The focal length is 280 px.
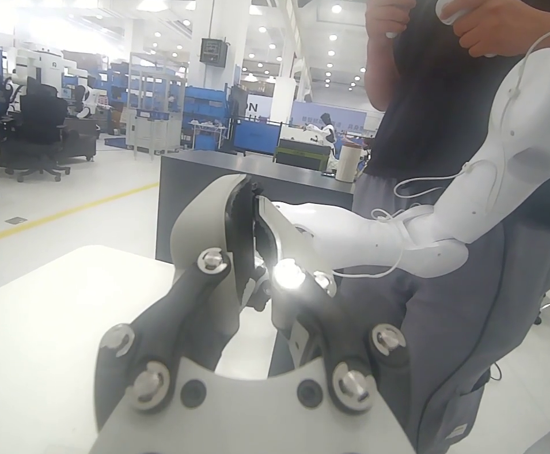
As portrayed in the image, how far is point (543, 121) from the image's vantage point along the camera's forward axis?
1.005 ft

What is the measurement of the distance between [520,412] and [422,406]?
1.300 m

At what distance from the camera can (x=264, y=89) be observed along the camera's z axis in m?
6.947

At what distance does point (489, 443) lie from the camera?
3.851 ft

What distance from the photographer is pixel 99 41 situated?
19.494ft

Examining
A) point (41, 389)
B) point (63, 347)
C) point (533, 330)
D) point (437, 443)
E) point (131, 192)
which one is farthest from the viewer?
point (131, 192)

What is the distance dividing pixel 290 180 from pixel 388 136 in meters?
0.436

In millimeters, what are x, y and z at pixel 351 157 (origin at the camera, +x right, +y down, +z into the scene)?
(298, -272, 1076)

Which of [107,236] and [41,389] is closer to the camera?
[41,389]

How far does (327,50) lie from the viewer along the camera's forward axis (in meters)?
6.733

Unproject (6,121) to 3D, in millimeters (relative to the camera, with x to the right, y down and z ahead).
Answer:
(-3414, -1311, 3020)

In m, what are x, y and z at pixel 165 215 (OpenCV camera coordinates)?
(-0.423, -0.043, 1.040)

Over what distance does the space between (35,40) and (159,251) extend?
25.323 ft

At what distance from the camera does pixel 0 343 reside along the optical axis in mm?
434

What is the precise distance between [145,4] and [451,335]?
28.154 ft

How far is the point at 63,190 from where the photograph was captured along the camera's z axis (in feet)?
9.594

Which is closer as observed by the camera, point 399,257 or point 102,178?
point 399,257

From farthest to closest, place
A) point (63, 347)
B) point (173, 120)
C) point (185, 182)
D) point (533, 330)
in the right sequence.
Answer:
1. point (173, 120)
2. point (533, 330)
3. point (185, 182)
4. point (63, 347)

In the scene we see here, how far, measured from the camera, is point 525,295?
48.6 cm

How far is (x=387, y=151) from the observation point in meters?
0.557

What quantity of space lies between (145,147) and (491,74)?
6.248m

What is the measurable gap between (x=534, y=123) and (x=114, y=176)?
4.398m
